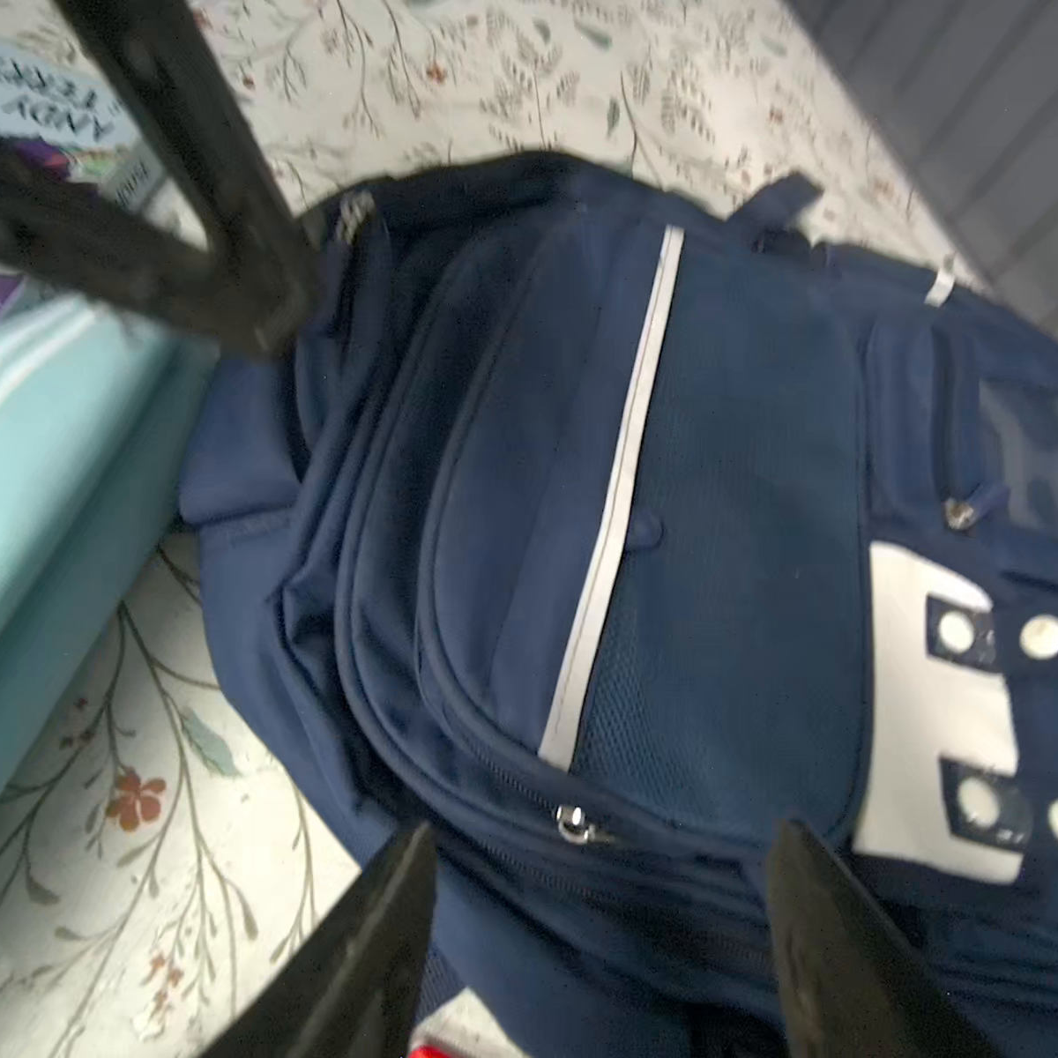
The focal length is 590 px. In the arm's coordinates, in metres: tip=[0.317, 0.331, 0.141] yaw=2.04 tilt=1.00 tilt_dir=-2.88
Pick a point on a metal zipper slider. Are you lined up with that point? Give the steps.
Metal zipper slider: pixel (581, 831)
Going straight down, the gripper lands at: (511, 857)
Gap right in the image ≈ 0.017 m
Gap up in the image ≈ 0.006 m
Image right, in the arm's axes = (cos(yaw), sin(yaw)) = (cos(2.04), sin(2.04)) = (-0.452, 0.892)
Image up, in the arm's axes = (-sin(yaw), cos(yaw)) = (-0.892, -0.452)
Move = gap right × image right + gap up × image up = 0.017 × (-0.452, 0.892) + 0.006 × (-0.892, -0.452) = (-0.013, 0.012) m
New position = tip + move = (0.317, 0.331) + (-0.013, 0.012) = (0.304, 0.343) m
Length of the move = √((-0.013)² + 0.012²) = 0.018 m
Lined up (within 0.02 m)? 0.018 < 0.02, so yes
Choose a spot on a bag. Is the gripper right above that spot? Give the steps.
Bag: pixel (687, 541)
Going straight down, the gripper lands at: (511, 857)
Gap right in the image ≈ 0.053 m
Gap up in the image ≈ 0.092 m
Image right, in the arm's axes = (cos(yaw), sin(yaw)) = (cos(2.04), sin(2.04)) = (-0.452, 0.892)
Image up, in the arm's axes = (-sin(yaw), cos(yaw)) = (-0.892, -0.452)
Move = gap right × image right + gap up × image up = 0.053 × (-0.452, 0.892) + 0.092 × (-0.892, -0.452) = (-0.106, 0.006) m
New position = tip + move = (0.317, 0.331) + (-0.106, 0.006) = (0.211, 0.337) m
Length of the move = √((-0.106)² + 0.006²) = 0.106 m
Lined up (within 0.02 m)? 0.106 ≥ 0.02, so no
